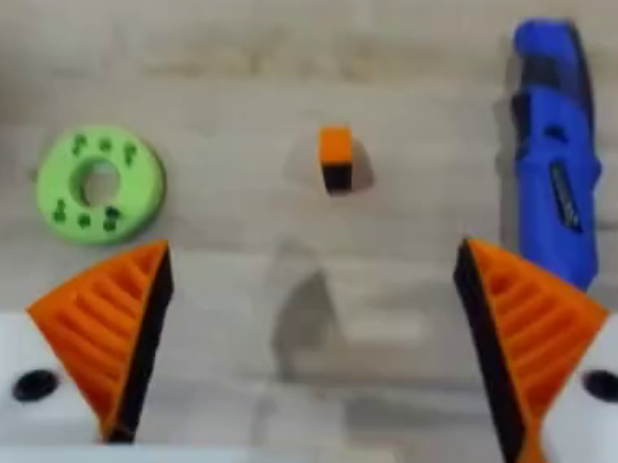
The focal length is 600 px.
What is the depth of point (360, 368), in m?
0.41
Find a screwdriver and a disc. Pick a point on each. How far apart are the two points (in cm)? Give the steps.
Screwdriver: at (553, 152), depth ≈ 39.0 cm
Disc: at (100, 184), depth ≈ 44.7 cm
Offset in the image plane ≈ 31.5 cm
Depth offset = 44.7 - 39.0 = 5.7 cm
Total distance = √(offset in the image plane² + depth offset²) = √(31.5² + 5.7²) = 32.0 cm
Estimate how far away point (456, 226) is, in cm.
42.5
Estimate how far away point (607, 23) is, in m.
0.45
